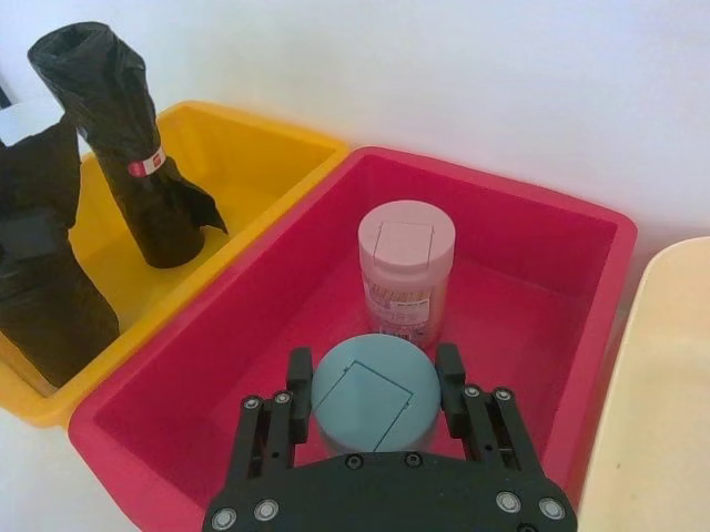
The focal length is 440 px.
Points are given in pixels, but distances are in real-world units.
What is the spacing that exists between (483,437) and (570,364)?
7.6cm

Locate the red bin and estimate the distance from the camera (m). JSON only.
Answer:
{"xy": [521, 278], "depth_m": 0.296}

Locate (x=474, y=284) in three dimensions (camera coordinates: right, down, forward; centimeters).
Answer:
(8.0, 1.2, 29.8)

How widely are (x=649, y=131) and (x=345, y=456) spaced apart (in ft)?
0.735

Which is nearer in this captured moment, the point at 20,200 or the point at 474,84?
the point at 20,200

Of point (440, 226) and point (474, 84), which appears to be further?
point (474, 84)

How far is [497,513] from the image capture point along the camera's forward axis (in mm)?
92

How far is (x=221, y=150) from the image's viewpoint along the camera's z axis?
38.0cm

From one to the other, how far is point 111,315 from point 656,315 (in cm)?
31.5

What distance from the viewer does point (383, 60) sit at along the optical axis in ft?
0.926

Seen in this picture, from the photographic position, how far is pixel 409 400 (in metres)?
0.155

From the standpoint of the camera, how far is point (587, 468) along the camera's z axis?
143mm

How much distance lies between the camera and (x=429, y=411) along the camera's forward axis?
0.504 ft

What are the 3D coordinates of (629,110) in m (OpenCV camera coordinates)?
(0.140, -0.080, 0.222)

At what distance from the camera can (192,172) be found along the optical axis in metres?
0.399

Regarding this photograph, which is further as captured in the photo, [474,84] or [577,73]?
[474,84]

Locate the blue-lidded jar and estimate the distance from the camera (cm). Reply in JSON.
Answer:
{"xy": [375, 406], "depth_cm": 15.3}

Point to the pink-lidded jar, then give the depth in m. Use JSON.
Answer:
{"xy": [405, 259], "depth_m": 0.212}

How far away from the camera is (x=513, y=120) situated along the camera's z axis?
259mm

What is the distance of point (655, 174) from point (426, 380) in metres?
0.181
